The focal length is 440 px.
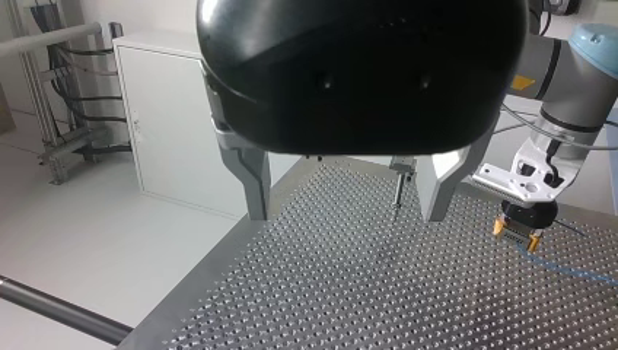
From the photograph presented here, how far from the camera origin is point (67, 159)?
7.232 feet

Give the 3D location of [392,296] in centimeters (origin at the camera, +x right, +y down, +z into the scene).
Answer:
(11.8, 16.1, 66.2)

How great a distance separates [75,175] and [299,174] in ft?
5.51

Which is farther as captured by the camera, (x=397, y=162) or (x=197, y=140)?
(x=197, y=140)

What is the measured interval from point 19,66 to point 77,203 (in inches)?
30.05

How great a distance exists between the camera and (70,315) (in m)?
0.63

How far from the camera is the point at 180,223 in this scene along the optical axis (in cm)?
191.5

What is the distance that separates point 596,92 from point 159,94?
1.58m

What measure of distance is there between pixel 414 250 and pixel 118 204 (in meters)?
1.63

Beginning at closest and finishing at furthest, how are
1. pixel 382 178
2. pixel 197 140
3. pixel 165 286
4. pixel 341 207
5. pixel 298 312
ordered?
pixel 298 312 < pixel 341 207 < pixel 382 178 < pixel 165 286 < pixel 197 140

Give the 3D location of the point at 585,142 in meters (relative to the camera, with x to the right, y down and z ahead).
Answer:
(0.335, -0.058, 0.549)

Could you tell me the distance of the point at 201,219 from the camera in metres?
1.95

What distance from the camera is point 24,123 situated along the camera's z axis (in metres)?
2.35

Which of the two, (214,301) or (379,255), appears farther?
(379,255)

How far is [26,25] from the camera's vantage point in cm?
186.0

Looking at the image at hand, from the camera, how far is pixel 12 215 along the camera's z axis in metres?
1.90

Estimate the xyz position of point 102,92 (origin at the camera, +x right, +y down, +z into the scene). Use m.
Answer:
(-1.019, -0.464, 2.145)

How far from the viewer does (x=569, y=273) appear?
0.73 m

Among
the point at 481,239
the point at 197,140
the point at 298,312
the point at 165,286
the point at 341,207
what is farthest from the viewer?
the point at 197,140

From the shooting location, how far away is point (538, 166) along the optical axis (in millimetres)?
558

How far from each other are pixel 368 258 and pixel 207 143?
123.2cm

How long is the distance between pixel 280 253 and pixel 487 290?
331 millimetres

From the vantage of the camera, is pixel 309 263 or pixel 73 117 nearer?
pixel 309 263
